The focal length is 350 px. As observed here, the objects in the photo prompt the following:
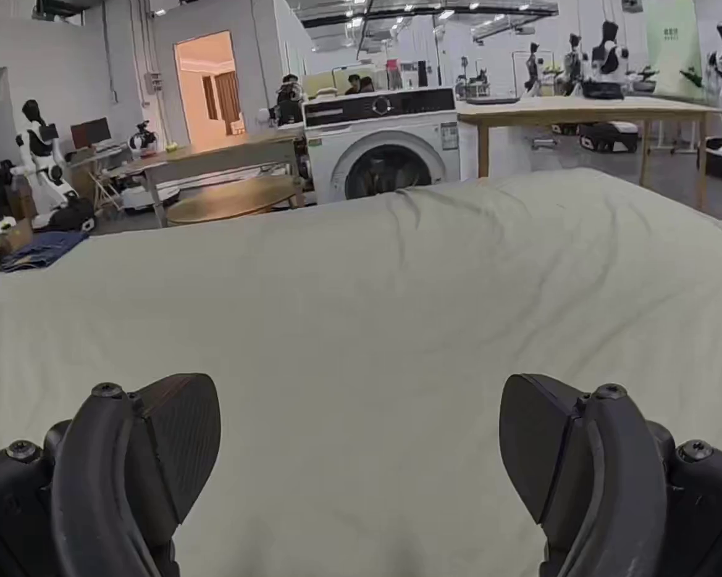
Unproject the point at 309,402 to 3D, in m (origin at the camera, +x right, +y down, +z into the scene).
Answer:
(-0.052, 0.119, 0.351)

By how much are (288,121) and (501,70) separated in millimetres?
5979

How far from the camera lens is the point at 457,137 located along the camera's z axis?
4.008 ft

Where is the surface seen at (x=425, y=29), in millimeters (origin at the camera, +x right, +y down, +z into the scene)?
(1448, -5557, 6095)

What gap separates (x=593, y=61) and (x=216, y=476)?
186.20 inches

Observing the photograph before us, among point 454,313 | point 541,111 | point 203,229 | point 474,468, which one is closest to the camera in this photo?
point 474,468

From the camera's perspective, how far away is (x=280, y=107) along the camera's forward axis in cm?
235.5

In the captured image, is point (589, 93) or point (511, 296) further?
point (589, 93)

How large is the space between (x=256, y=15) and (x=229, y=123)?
222.5 cm

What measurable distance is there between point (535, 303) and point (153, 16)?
7.247 metres

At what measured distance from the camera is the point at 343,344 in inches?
16.70

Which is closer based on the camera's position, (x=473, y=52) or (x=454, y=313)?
(x=454, y=313)

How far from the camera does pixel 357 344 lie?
42.3 centimetres

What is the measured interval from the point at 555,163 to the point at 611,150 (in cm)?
83.1

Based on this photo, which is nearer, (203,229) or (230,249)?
(230,249)

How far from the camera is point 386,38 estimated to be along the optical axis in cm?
630.1

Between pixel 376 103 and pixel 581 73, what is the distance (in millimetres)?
4607

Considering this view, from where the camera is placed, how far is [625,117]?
1161mm

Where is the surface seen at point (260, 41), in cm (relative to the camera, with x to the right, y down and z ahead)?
(-175.6, -413.8, 477.1)

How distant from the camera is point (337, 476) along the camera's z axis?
0.909 ft

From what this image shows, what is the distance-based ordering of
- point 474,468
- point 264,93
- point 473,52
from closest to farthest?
point 474,468, point 264,93, point 473,52

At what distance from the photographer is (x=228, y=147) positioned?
1283mm

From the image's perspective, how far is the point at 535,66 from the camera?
4854 millimetres
